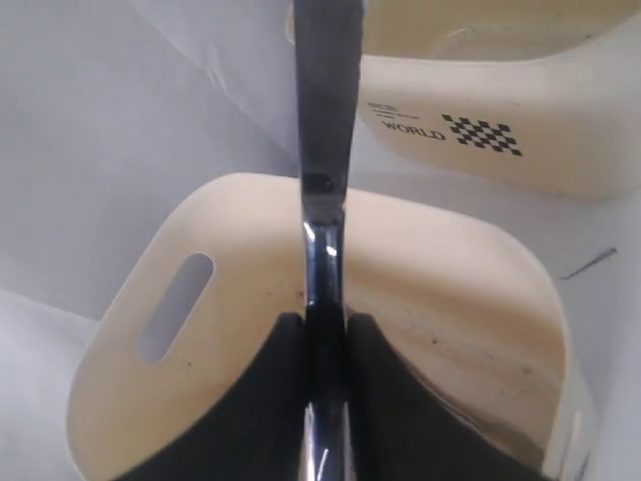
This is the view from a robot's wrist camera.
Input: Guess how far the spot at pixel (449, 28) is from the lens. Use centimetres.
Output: 45.2cm
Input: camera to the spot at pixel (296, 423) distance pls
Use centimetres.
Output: 9.2cm
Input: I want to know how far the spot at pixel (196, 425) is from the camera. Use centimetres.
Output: 7.3cm
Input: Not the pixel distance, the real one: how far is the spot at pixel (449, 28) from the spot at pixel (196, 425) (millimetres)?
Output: 452mm
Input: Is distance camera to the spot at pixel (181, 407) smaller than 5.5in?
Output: no
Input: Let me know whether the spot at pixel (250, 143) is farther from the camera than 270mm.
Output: yes
